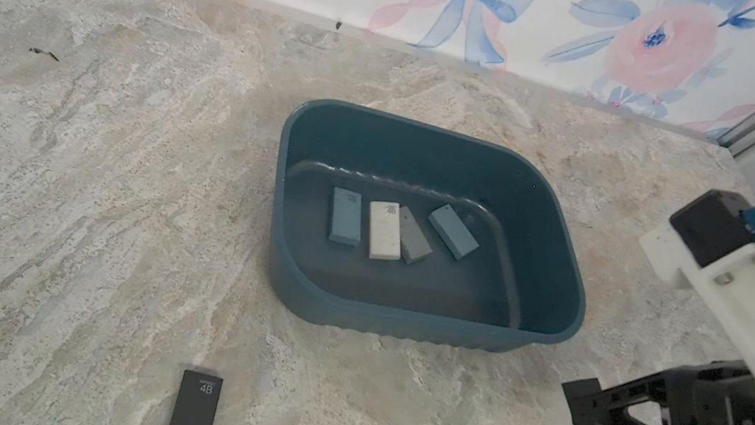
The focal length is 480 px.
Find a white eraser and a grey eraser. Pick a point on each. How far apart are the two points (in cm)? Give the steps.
White eraser: at (382, 209), depth ≈ 39.9 cm
Grey eraser: at (444, 218), depth ≈ 42.8 cm
Offset across the image ≈ 6.0 cm
Depth offset = 42.8 − 39.9 = 2.9 cm
Distance = √(offset across the image² + depth offset²) = √(6.0² + 2.9²) = 6.7 cm
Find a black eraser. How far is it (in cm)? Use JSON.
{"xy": [197, 396], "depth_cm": 29.0}
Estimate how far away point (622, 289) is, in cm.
47.9
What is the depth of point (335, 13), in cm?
56.2
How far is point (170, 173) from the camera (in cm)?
37.2
